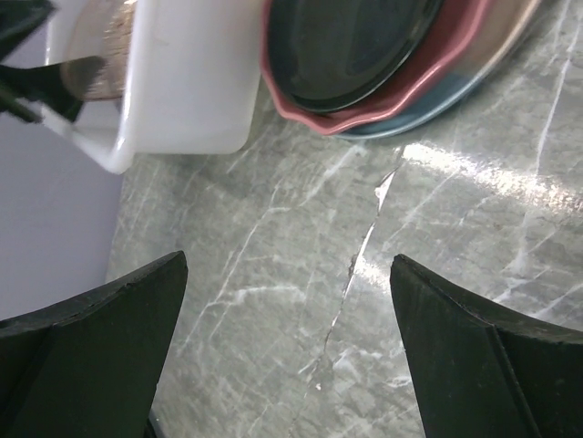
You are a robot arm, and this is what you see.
which one is more distant the point at (182, 286) or the point at (215, 81)
Options: the point at (182, 286) | the point at (215, 81)
Answer: the point at (215, 81)
Which of the two, the point at (217, 145) or the point at (18, 144), is further from the camera?
Options: the point at (217, 145) | the point at (18, 144)
Answer: the point at (18, 144)
How far back from the lens is the point at (221, 108)?
Options: 151 mm | 316 mm | 662 mm
Answer: 316 mm
Say the depth of the point at (189, 217).
Options: 156 mm | 447 mm | 756 mm | 264 mm
Answer: 447 mm
The point at (542, 90) is how far from the camera?
Options: 182 mm | 116 mm
Answer: 182 mm
